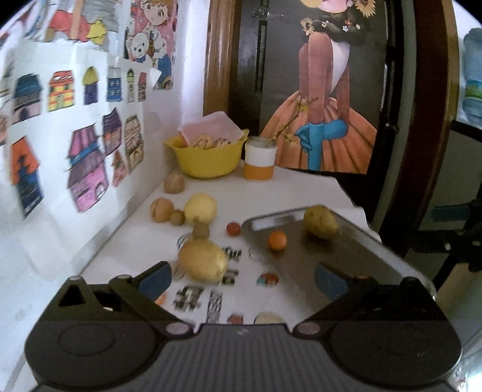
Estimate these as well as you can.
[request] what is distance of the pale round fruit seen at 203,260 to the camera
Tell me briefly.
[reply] Around 24.7 cm.
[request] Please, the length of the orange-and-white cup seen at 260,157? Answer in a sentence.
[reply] That's around 11.1 cm.
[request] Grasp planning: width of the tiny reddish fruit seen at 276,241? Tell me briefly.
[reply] 2.9 cm wide.
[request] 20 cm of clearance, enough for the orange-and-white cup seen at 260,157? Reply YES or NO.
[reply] YES
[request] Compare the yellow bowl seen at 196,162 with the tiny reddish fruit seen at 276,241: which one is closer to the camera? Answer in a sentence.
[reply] The tiny reddish fruit is nearer.
